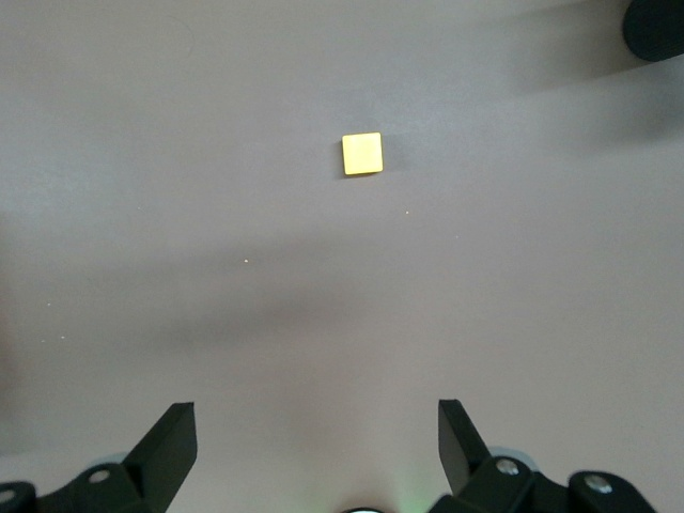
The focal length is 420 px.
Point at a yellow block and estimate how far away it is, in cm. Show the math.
Location: (361, 149)
Edges: (361, 133), (364, 173)
Size in the image = √((364 - 361)² + (173 - 133)²) = 40 px
Real size ≈ 5.1 cm
Distance = focal length · real size / size in the image = 420 · 5.1 / 40 = 53.5 cm
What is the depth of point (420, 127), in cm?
57.5
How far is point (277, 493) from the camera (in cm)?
68.9
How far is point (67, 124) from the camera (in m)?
0.577
